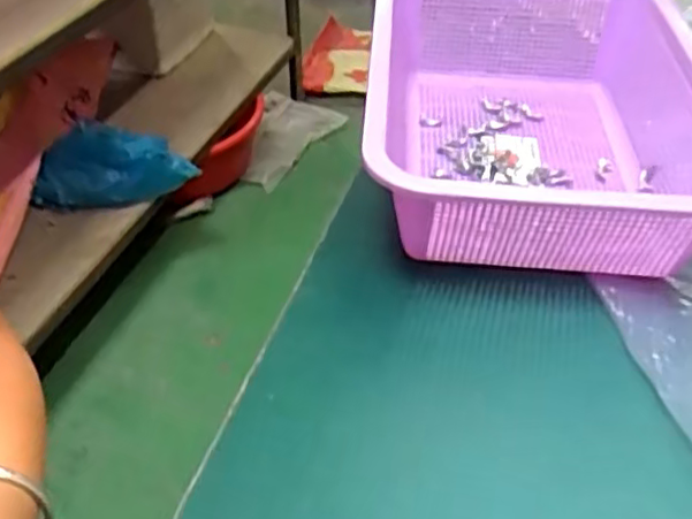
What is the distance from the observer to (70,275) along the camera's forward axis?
1288 mm

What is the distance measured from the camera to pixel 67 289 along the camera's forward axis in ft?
4.23

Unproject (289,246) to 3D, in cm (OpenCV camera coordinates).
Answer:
(-11.6, -2.6, 150.3)

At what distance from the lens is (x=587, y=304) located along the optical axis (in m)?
0.43

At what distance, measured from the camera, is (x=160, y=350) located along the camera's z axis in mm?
1331

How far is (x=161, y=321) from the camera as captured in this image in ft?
4.58

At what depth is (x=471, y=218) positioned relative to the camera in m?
0.41

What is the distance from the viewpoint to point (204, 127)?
60.26 inches

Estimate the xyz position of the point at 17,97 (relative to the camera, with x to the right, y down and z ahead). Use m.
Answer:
(-0.603, -0.298, 1.337)

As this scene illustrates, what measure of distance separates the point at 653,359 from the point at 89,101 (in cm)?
135.9

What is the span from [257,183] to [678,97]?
1.22 m

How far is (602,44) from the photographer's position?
1.951ft

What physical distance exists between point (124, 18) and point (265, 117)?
486 millimetres

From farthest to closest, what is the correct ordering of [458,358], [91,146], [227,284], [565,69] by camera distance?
1. [227,284]
2. [91,146]
3. [565,69]
4. [458,358]

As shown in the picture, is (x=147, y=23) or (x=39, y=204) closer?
(x=39, y=204)

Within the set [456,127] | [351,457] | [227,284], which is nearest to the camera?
[351,457]

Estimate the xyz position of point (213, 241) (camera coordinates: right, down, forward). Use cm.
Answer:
(-28.5, -4.0, 157.4)

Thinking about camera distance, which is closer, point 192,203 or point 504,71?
point 504,71

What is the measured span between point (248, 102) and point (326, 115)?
0.957ft

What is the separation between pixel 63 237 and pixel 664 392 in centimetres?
113.1

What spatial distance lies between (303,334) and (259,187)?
1270 millimetres

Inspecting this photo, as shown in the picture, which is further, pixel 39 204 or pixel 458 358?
pixel 39 204

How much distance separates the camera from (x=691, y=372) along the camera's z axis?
0.38 meters
